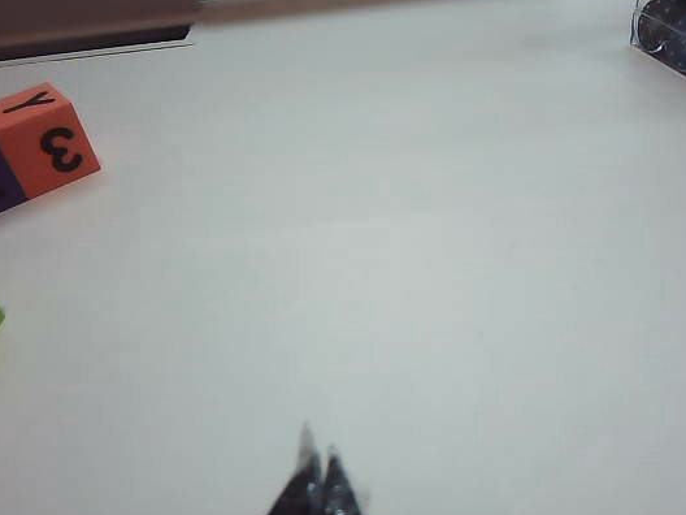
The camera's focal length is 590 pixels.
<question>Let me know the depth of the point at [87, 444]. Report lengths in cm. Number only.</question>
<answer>24.3</answer>
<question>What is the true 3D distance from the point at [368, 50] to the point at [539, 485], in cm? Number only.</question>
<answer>41.8</answer>
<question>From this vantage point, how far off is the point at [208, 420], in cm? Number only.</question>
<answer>24.3</answer>
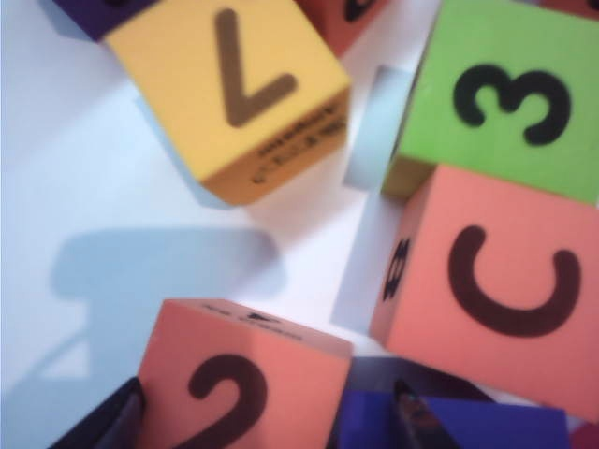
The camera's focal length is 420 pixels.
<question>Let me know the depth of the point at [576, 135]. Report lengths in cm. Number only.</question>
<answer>10.8</answer>
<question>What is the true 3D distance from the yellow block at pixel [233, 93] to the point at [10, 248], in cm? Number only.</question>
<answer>11.6</answer>
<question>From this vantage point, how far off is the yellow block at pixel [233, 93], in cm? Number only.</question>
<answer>11.5</answer>
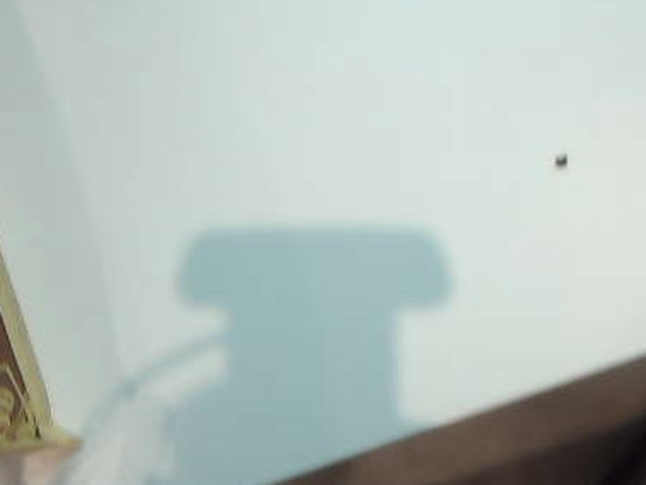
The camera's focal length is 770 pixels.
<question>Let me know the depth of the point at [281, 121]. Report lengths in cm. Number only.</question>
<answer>26.1</answer>
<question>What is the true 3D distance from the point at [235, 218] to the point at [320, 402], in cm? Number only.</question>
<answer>6.8</answer>
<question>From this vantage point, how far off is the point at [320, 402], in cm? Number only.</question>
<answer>25.5</answer>
